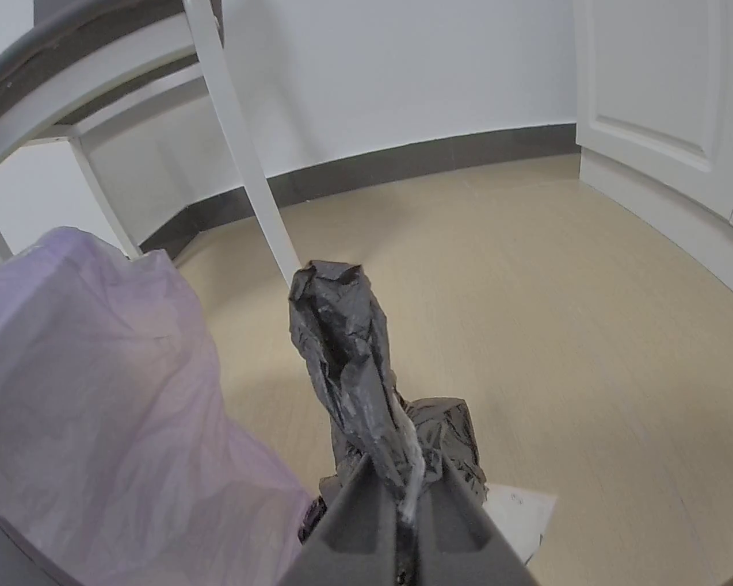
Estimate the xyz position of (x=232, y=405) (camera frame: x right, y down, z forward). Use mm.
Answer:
(-156, 127, 319)

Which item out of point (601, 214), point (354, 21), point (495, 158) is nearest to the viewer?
point (601, 214)

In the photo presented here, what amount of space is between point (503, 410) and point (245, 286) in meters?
0.46

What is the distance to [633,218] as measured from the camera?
1.289 ft

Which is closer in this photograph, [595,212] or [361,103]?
[595,212]

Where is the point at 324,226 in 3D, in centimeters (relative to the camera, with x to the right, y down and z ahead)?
(-9.3, -14.5, 64.5)

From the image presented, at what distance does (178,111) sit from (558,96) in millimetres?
1031

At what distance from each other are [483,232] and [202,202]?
0.78 m

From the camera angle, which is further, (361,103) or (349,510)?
(361,103)

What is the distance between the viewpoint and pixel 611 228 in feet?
1.28

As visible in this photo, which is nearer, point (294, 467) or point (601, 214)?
point (294, 467)

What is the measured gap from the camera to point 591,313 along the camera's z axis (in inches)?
11.02

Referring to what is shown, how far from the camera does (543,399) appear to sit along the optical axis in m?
0.23

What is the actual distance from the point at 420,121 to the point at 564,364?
0.68 meters

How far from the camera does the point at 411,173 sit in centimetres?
76.7

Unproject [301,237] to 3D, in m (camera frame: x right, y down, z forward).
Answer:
(-0.140, -0.119, 0.631)

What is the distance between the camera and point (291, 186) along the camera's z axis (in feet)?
2.59

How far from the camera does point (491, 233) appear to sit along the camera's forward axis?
1.521 feet

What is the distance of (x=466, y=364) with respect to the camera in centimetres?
28.3

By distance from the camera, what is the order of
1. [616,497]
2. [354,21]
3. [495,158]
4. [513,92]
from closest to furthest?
1. [616,497]
2. [354,21]
3. [513,92]
4. [495,158]

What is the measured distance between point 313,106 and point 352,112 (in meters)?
0.10

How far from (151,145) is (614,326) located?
3.588 ft

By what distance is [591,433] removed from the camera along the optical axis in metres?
0.19
